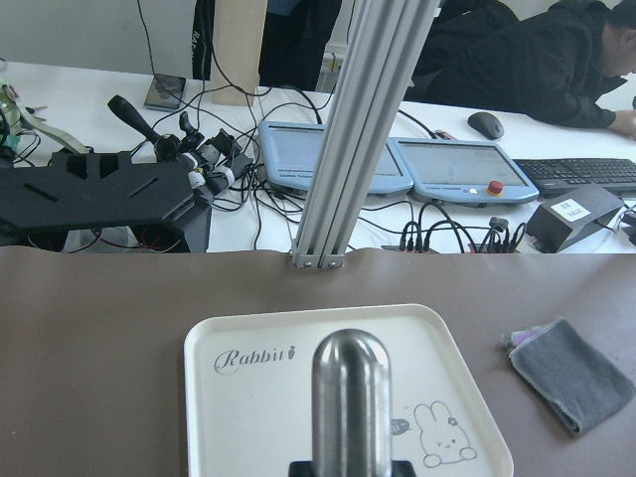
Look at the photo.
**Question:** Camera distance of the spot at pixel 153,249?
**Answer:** About 606 millimeters.

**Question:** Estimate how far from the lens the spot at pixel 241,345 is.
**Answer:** About 492 millimeters.

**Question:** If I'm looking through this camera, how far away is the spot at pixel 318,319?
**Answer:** About 537 millimeters.

